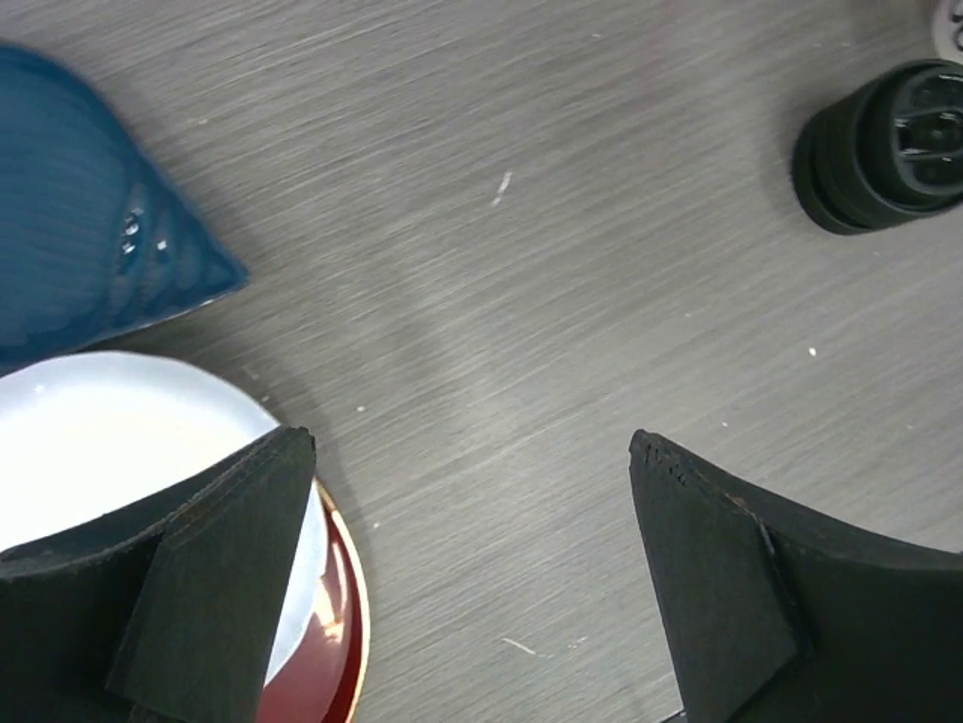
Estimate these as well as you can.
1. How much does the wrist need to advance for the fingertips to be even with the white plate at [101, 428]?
roughly 96 mm
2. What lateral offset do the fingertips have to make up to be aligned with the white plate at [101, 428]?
202 mm to the left
